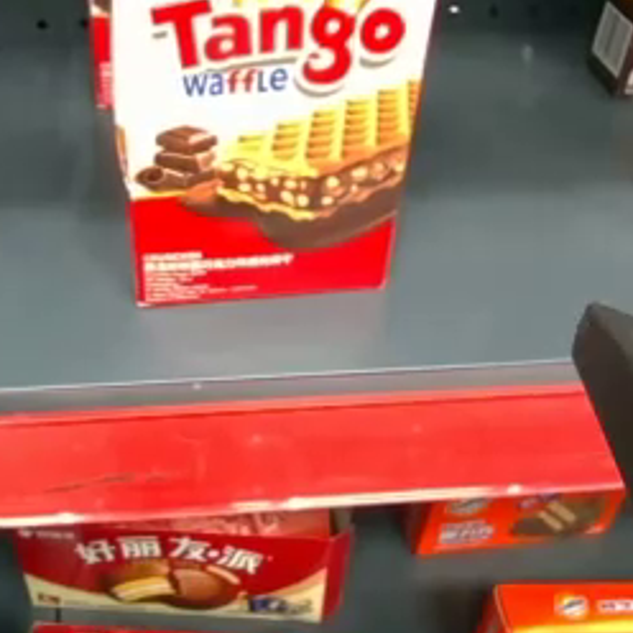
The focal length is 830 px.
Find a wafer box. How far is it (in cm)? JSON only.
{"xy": [269, 80], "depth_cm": 26.1}
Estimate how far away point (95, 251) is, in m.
0.339
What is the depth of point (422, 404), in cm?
28.6
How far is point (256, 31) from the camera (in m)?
0.249
